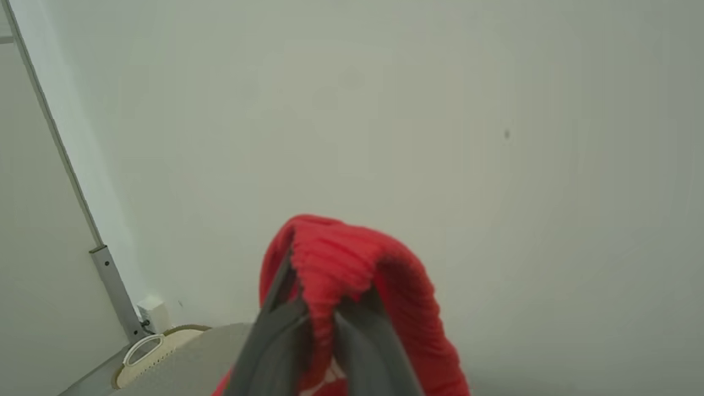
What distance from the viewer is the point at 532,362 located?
0.47 meters

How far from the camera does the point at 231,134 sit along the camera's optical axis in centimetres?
59.2

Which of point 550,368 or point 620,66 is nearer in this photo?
point 620,66

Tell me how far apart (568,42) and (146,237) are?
0.76 metres

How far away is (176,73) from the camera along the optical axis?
61.1 centimetres

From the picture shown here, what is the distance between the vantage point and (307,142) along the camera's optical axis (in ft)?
1.74

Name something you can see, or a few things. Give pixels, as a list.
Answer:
- garment (339, 258)

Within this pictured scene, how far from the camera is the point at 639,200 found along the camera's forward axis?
0.37 meters

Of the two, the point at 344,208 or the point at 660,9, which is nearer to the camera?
the point at 660,9

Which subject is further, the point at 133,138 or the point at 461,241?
the point at 133,138

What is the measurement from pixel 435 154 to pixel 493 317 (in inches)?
7.78

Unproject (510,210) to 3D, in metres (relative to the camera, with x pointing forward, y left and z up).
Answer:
(0.425, -0.161, -0.013)

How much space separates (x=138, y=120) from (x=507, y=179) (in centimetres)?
59.6

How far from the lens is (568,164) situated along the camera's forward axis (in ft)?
1.27

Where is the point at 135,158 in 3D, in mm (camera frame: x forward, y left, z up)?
(726, 386, 72)

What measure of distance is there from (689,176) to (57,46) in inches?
37.96

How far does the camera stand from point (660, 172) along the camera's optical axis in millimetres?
352

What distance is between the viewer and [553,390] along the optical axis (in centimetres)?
46.2
